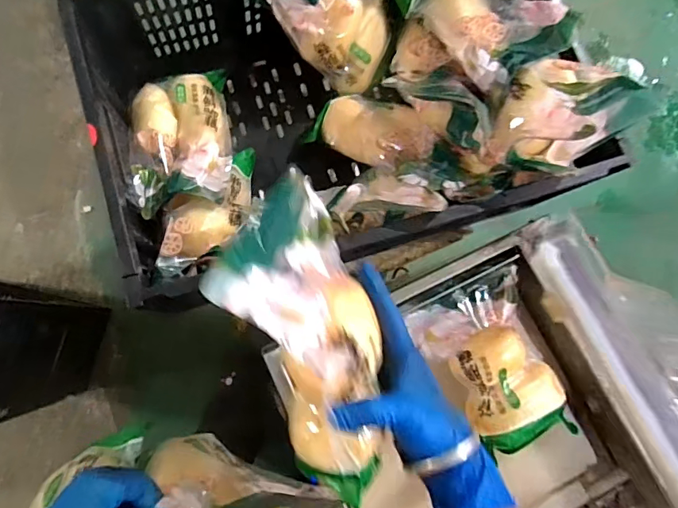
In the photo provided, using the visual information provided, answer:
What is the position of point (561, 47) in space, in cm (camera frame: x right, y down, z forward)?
(26.9, -25.4, 57.7)

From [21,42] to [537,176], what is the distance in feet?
4.926

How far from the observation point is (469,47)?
1.920 feet

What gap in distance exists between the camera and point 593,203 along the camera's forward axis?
1378 millimetres

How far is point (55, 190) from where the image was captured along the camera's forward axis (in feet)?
4.401

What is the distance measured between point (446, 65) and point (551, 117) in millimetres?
179

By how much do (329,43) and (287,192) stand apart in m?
0.350

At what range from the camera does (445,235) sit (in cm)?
80.3

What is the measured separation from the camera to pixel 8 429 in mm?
1170

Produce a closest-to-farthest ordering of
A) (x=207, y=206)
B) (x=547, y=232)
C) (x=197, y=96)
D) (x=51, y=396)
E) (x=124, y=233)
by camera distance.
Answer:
1. (x=124, y=233)
2. (x=207, y=206)
3. (x=197, y=96)
4. (x=547, y=232)
5. (x=51, y=396)

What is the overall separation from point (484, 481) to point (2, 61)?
1.623 metres

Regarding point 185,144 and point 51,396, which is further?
point 51,396

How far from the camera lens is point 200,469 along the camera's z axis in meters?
0.490

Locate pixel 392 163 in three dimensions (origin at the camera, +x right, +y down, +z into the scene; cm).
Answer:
(7.1, -12.5, 62.8)

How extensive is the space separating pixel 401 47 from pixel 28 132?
47.67 inches

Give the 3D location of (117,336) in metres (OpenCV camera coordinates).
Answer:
(-0.609, 0.226, 1.222)

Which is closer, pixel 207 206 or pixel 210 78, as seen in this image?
pixel 207 206

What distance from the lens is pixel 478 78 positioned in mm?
596

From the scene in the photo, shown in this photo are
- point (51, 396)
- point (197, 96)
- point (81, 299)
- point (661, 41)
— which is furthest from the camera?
point (661, 41)

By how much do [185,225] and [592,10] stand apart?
5.673 feet

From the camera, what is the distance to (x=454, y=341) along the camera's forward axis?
67.0 centimetres

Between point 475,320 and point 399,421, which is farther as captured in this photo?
point 475,320

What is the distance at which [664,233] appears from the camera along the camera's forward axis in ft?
4.287
